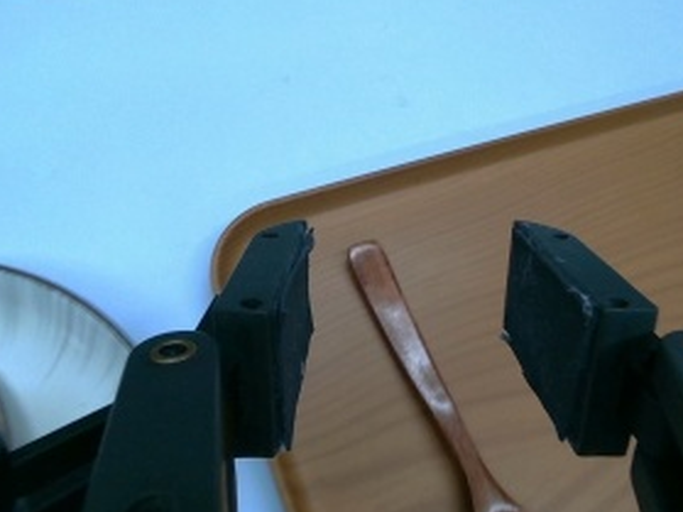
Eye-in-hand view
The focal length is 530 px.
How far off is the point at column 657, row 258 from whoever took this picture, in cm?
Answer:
25.3 centimetres
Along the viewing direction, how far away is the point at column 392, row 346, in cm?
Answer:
21.7 centimetres
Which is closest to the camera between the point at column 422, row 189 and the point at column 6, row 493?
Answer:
the point at column 6, row 493
